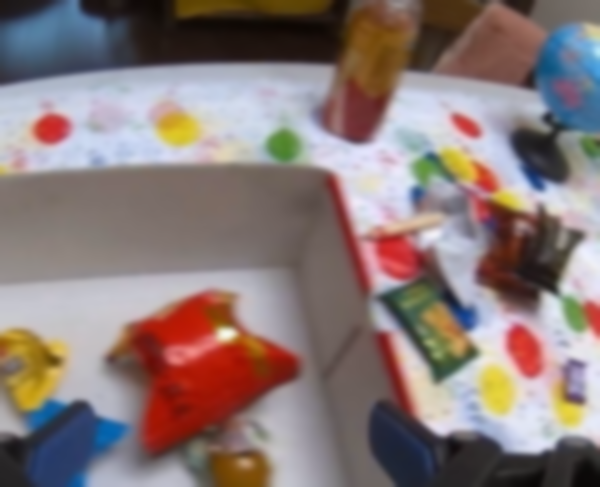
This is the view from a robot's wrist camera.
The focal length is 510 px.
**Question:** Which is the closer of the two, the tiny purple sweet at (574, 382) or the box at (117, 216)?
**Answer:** the box

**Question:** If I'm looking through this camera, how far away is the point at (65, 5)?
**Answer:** 203.4 cm

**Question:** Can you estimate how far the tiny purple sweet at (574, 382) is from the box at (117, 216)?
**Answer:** 40.9 cm

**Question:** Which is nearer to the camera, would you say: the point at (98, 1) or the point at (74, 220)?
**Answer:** the point at (74, 220)

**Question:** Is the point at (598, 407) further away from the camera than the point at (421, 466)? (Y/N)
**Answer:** Y

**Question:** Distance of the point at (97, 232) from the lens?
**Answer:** 32.6 cm

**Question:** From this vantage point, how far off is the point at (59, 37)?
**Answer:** 184.2 cm

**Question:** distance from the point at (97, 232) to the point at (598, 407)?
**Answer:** 45.8 cm

